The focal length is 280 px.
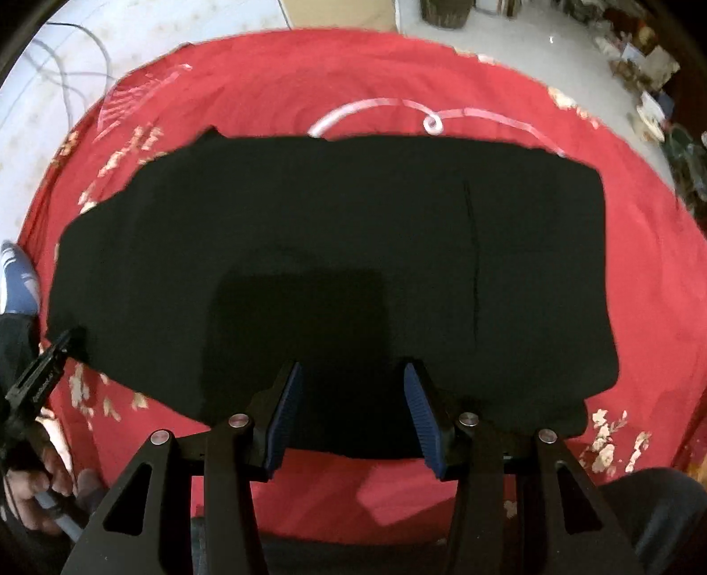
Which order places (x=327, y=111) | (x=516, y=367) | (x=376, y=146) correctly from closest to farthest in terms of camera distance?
(x=516, y=367) < (x=376, y=146) < (x=327, y=111)

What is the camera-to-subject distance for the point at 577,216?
0.146 metres

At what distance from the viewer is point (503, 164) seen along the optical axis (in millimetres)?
152

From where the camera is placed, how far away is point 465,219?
0.489 ft

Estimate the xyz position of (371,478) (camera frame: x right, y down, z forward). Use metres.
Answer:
(0.011, 0.116, 0.138)

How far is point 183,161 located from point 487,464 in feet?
0.954

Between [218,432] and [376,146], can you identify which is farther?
[376,146]

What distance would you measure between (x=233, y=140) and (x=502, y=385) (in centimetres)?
26.8

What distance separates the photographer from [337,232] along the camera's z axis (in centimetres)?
16.3

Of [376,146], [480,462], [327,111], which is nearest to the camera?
[480,462]

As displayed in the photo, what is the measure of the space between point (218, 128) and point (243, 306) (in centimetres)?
19.0

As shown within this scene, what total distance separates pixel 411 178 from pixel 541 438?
15.5cm

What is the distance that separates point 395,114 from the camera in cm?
18.6

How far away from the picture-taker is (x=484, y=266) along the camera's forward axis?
0.144m

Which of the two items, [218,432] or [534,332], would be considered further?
[534,332]

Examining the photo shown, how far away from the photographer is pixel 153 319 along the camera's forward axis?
17.2cm

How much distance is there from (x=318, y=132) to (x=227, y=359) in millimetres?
180

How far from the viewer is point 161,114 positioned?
9.76 inches

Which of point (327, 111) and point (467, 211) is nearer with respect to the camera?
point (467, 211)

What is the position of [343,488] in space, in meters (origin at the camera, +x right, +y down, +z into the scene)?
(-0.006, 0.125, 0.138)

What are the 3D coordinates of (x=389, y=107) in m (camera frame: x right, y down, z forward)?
(0.030, -0.147, 0.189)

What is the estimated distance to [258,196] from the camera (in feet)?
0.585

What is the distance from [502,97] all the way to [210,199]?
287 millimetres
